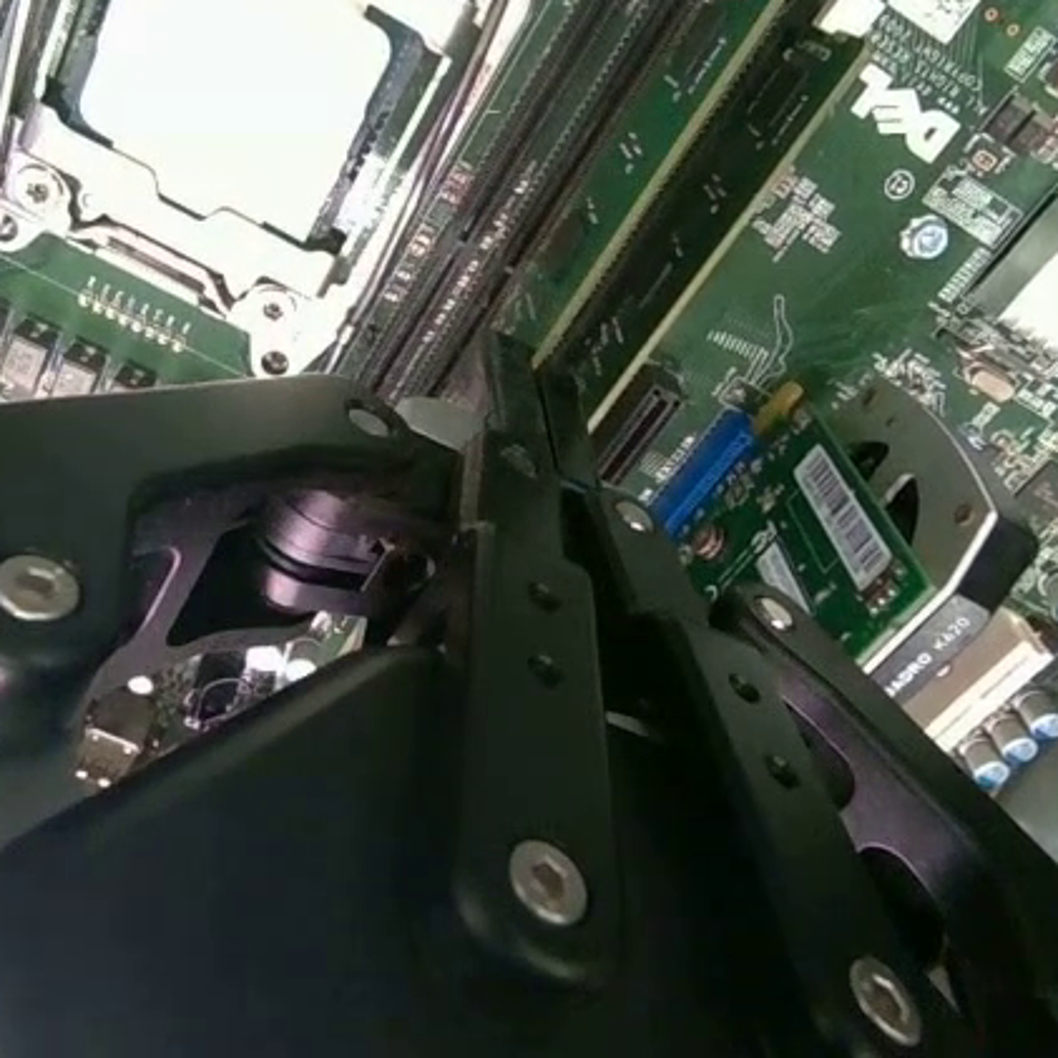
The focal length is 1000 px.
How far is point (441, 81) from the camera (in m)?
0.167
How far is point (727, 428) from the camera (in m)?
0.199
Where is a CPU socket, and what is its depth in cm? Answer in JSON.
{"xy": [260, 59], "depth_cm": 16.3}
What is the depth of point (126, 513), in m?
0.085
